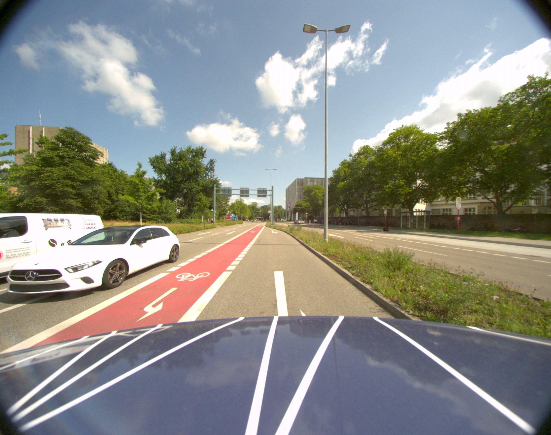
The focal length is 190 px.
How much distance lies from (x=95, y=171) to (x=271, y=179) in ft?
92.4

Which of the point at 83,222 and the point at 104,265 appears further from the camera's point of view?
the point at 83,222

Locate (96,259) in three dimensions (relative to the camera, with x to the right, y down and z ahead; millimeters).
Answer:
(-4087, 892, 4390)

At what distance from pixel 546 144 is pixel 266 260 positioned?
89.2 ft

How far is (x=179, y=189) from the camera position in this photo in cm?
4146

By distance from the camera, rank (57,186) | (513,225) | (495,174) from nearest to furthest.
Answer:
(57,186) < (495,174) < (513,225)

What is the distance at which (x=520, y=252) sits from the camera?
10.6 m

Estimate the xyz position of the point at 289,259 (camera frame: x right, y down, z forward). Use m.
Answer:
(0.55, 1.65, 8.02)

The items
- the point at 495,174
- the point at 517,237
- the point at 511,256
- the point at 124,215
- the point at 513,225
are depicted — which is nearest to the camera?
the point at 511,256

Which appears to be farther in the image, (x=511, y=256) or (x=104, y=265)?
(x=511, y=256)

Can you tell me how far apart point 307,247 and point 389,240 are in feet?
31.1

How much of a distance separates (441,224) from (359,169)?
17576mm

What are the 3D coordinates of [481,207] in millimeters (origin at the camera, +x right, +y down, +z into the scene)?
(51124, -2997, 48253)

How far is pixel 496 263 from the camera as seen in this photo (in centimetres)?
753

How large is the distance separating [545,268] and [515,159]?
2331 centimetres

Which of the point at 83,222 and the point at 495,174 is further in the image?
the point at 495,174

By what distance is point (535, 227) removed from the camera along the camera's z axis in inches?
877

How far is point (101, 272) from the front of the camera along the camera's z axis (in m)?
4.23

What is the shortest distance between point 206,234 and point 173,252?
14.9m

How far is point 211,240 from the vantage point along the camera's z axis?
15.9 metres

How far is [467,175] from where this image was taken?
23315 mm

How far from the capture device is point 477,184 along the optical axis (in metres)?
27.1

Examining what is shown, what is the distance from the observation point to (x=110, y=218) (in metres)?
31.3
